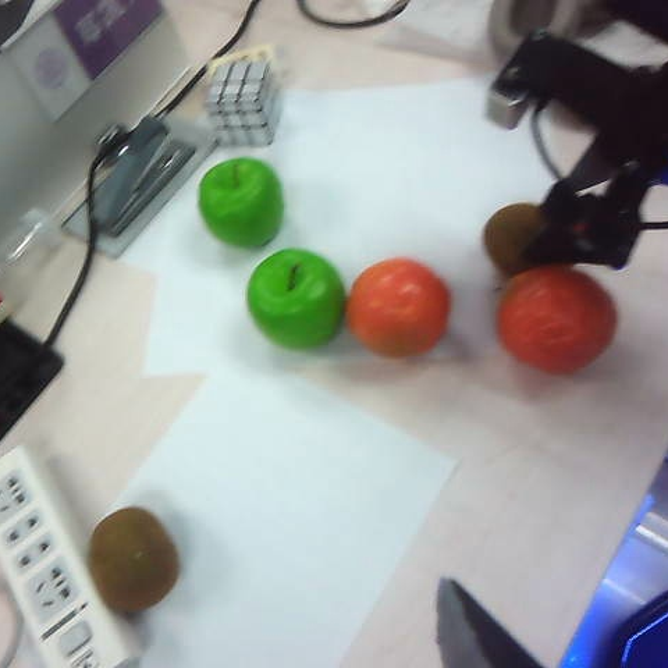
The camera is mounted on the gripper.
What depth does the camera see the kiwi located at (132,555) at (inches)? Roughly 17.1 in.
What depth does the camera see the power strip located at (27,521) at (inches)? Roughly 19.2 in.
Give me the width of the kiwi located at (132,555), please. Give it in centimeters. 5.7 cm wide.
